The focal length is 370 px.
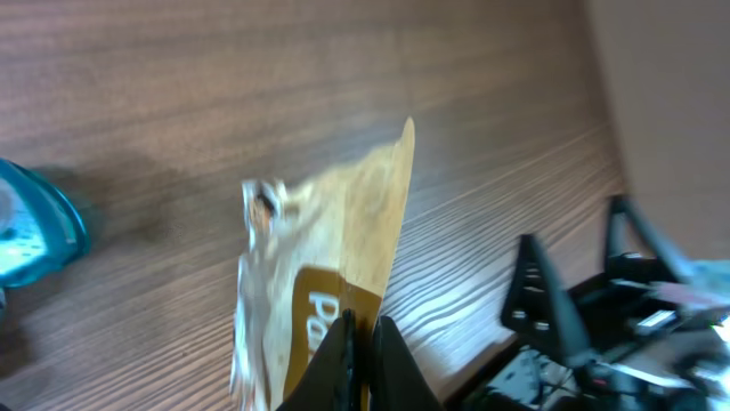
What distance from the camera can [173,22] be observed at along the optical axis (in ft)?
1.046

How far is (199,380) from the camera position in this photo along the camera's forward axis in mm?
313

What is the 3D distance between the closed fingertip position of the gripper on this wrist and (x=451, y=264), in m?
0.390

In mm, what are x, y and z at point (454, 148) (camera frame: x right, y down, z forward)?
(116, -75, 482)

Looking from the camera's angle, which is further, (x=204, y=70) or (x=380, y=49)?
(x=380, y=49)

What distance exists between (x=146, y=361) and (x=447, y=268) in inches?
12.99

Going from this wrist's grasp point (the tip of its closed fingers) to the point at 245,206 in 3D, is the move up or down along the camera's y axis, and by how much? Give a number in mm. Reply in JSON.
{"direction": "up", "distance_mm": 34}

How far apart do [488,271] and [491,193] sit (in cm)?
10.7

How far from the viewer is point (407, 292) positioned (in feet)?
1.410

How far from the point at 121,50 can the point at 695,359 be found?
458mm

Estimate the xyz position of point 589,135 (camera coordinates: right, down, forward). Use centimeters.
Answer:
(40.0, -12.7, 65.6)

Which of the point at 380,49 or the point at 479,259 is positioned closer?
the point at 380,49

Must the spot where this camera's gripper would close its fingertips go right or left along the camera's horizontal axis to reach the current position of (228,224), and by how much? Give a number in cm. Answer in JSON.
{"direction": "left", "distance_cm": 12.2}

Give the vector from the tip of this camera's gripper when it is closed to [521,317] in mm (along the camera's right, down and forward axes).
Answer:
(120, 51, 185)

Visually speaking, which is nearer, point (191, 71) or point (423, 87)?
point (191, 71)

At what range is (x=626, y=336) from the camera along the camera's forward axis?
0.816 feet

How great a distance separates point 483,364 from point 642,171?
518mm

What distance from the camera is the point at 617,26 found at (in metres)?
0.664

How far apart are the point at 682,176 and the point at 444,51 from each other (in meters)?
0.523

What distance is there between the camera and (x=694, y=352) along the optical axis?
0.220 m

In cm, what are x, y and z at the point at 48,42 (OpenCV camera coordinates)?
(-23.7, -12.3, 27.4)

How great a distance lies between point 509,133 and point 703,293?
332 millimetres

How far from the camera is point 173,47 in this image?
318 mm

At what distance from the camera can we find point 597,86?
682 mm

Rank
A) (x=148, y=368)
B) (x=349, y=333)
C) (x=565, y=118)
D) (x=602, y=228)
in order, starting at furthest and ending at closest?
(x=602, y=228), (x=565, y=118), (x=148, y=368), (x=349, y=333)

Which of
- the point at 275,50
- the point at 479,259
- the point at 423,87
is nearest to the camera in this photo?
the point at 275,50

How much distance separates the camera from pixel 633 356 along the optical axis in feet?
0.790
